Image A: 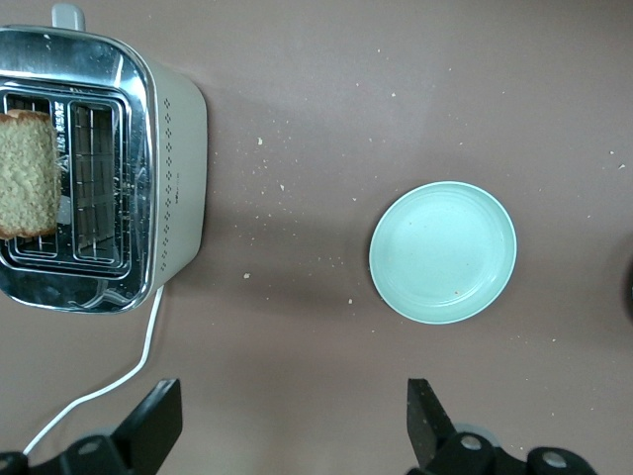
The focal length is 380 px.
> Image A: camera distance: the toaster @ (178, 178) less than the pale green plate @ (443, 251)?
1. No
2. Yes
2.
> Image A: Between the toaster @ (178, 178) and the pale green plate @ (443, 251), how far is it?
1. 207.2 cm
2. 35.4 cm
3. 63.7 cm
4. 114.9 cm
2.
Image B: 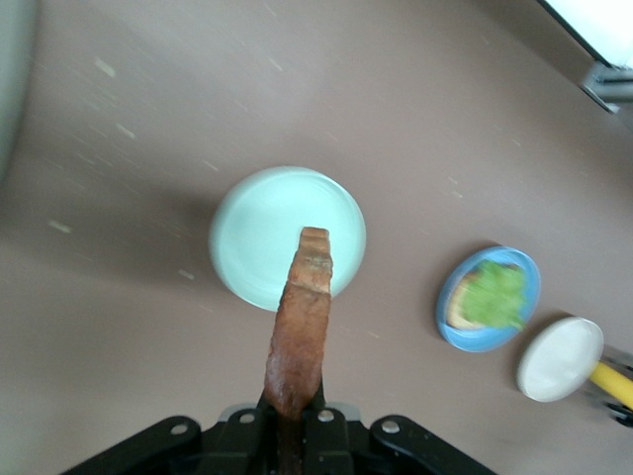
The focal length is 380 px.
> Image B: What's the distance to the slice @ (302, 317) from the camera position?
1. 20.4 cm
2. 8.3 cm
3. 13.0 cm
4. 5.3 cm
3.
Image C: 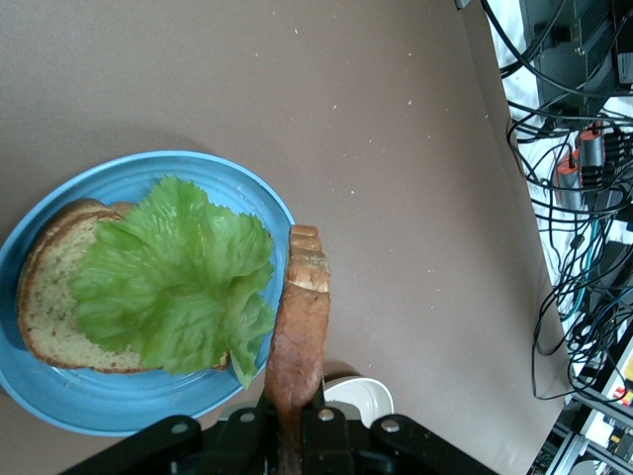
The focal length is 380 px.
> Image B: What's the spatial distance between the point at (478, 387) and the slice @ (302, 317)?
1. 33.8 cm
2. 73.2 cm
2.
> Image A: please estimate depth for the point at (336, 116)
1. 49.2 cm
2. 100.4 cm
1.
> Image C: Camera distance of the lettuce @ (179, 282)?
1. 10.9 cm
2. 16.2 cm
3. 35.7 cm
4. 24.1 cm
4.
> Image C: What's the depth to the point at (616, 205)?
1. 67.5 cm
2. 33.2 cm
1.
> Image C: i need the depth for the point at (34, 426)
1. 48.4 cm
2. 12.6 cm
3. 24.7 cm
3.
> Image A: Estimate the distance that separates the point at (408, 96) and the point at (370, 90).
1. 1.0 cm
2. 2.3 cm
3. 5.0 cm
3.
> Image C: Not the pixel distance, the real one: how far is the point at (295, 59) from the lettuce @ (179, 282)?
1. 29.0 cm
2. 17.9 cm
2.
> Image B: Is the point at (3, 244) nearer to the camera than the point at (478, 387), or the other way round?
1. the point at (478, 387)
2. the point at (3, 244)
2.
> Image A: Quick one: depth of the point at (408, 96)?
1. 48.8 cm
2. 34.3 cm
1.
